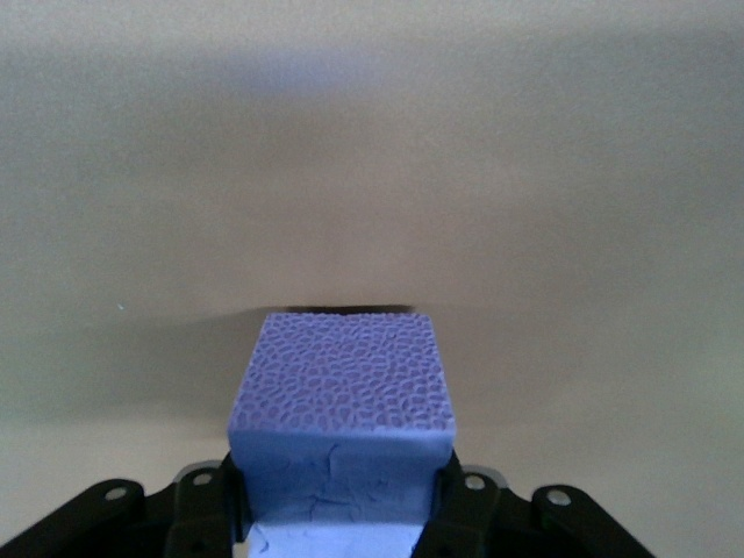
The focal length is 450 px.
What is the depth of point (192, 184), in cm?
14.3
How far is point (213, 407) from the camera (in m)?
0.196
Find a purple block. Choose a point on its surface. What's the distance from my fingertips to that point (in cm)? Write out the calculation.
Where the fingertips would meet: pixel (347, 454), depth ≈ 16.4 cm
Purple block: pixel (342, 427), depth ≈ 11.6 cm
Ahead = object depth - fingertip depth = 11.6 - 16.4 = -4.8 cm
Right of the fingertips ≈ 0.2 cm
Down from the fingertips ≈ -2.5 cm
Straight-line distance = √(ahead² + right² + down²) = √((-4.8)² + 0.2² + (-2.5)²) = 5.4 cm
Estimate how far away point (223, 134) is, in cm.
13.5
